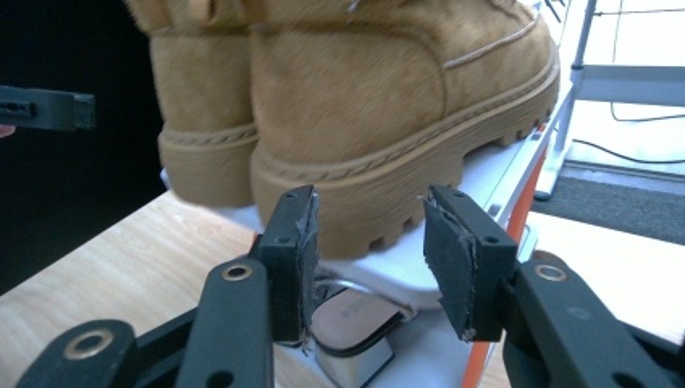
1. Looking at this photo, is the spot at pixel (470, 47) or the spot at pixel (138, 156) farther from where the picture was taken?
The spot at pixel (138, 156).
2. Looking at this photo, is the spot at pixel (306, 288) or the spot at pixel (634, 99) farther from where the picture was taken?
The spot at pixel (634, 99).
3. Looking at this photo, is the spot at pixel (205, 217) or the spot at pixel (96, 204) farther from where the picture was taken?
The spot at pixel (96, 204).
